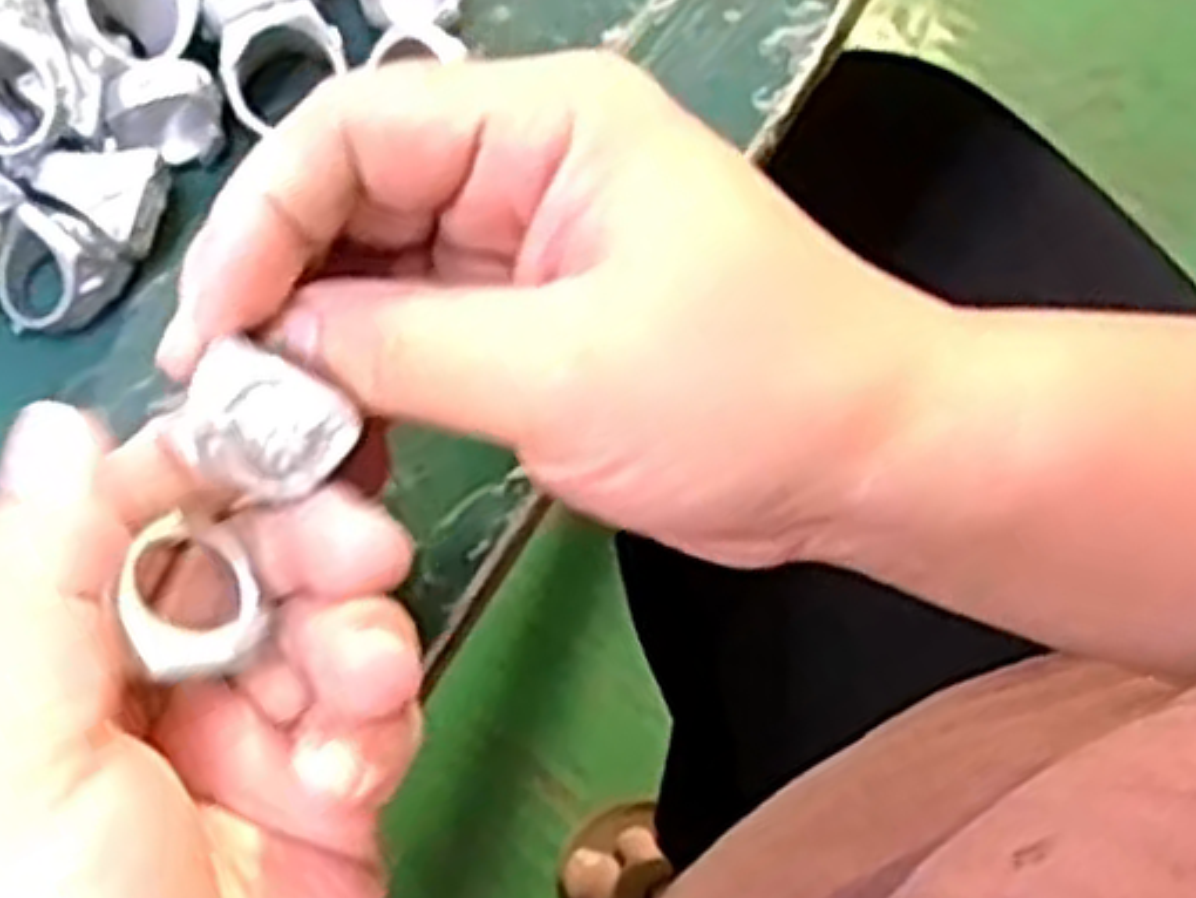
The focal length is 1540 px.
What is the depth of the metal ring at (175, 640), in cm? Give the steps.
Edges: (176, 513), (176, 685)
Actual size ~ 2.6 cm
Size in the image = 685 - 513 = 172 px
Depth = focal length * actual size / size in the image = 1540 * 2.6 / 172 = 23.3 cm
